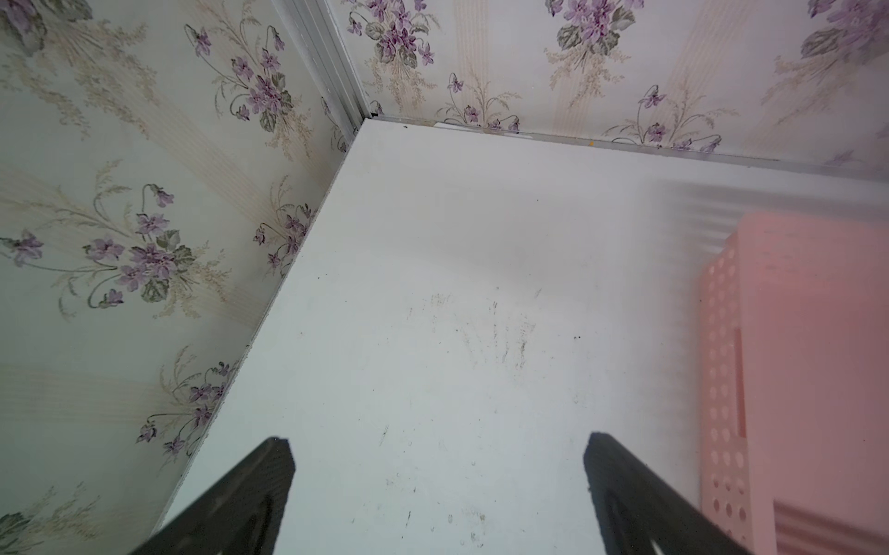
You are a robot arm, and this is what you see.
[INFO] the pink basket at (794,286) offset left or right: Right: 32.0 centimeters
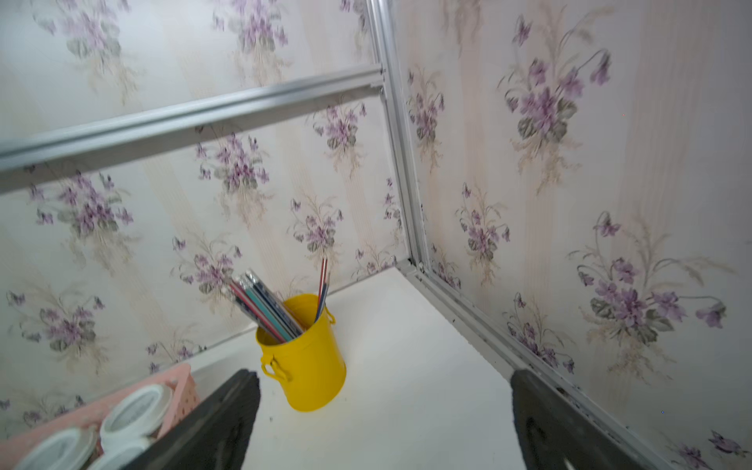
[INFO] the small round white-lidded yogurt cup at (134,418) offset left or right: Left: 29.2 centimeters
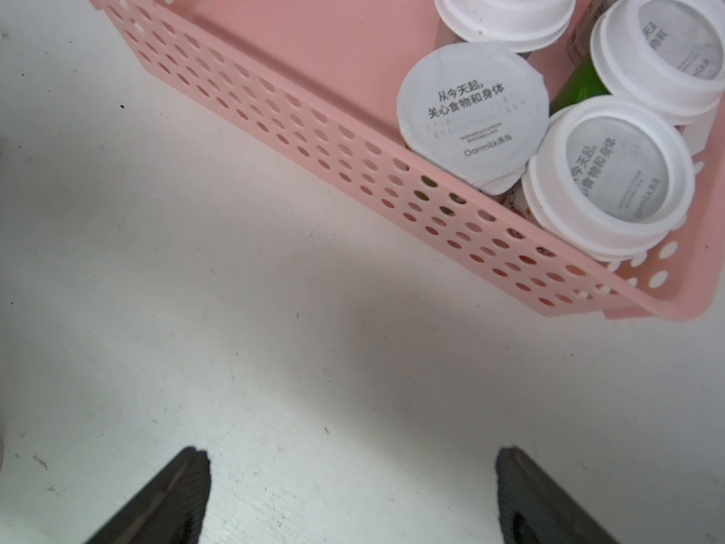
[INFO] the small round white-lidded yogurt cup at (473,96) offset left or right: Right: 6.3 centimeters
